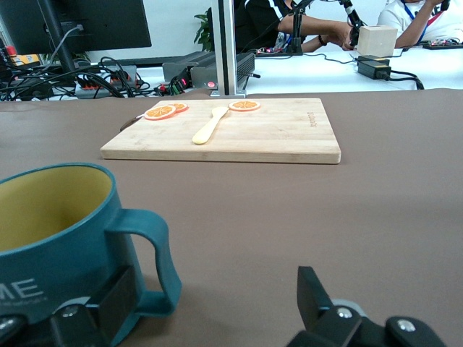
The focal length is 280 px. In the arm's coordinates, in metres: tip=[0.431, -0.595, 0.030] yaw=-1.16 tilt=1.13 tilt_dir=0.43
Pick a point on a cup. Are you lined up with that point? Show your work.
Cup: at (52, 217)
Spot straight below the gripper: (221, 321)
Offset right in the image ≈ -0.112 m
Offset up in the image ≈ 0.040 m
Image right, in the arm's axes = (cos(yaw), sin(yaw)) = (cos(-1.16), sin(-1.16)) = (0.399, -0.917)
Image up, in the arm's axes = (-sin(yaw), cos(yaw)) = (0.917, 0.399)
Move = offset right × image right + offset up × image up = -0.112 × (0.399, -0.917) + 0.040 × (0.917, 0.399) = (-0.008, 0.119) m
New position = tip + move = (0.431, -0.595) + (-0.008, 0.119) = (0.423, -0.476) m
Length of the move = √((-0.008)² + 0.119²) = 0.119 m
Lined up (within 0.02 m)? 0.119 ≥ 0.02, so no
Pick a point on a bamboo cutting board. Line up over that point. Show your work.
Bamboo cutting board: at (290, 130)
Spot straight below the gripper: (221, 321)
Offset right in the image ≈ 0.095 m
Offset up in the image ≈ 0.279 m
Image right, in the arm's axes = (cos(yaw), sin(yaw)) = (cos(-1.16), sin(-1.16)) = (0.399, -0.917)
Image up, in the arm's axes = (-sin(yaw), cos(yaw)) = (0.917, 0.399)
Move = offset right × image right + offset up × image up = 0.095 × (0.399, -0.917) + 0.279 × (0.917, 0.399) = (0.294, 0.024) m
New position = tip + move = (0.431, -0.595) + (0.294, 0.024) = (0.725, -0.571) m
Length of the move = √(0.294² + 0.024²) = 0.295 m
Lined up to begin with (within 0.02 m)? 0.295 ≥ 0.02, so no
